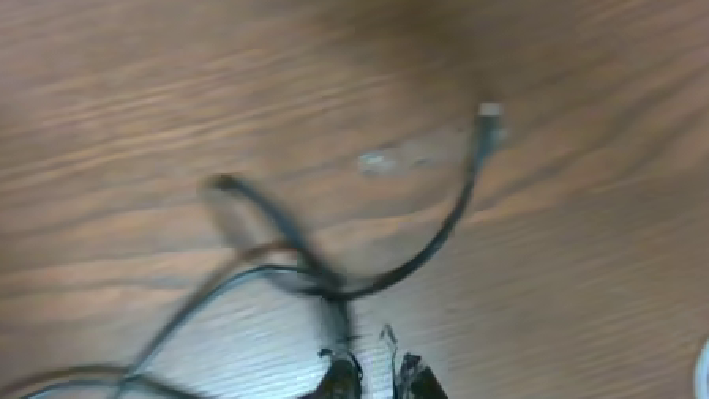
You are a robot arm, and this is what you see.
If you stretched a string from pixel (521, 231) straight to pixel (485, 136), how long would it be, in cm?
Somewhere around 5.5 centimetres.
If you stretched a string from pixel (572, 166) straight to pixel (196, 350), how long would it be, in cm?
Somewhere around 22.8 centimetres.
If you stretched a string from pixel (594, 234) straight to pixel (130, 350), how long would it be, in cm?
Somewhere around 26.1 centimetres.
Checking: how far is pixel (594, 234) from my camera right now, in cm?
Pixel (594, 234) sits about 27.6 centimetres away.
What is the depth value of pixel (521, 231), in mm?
Around 276 millimetres.
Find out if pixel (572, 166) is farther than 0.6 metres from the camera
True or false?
False.
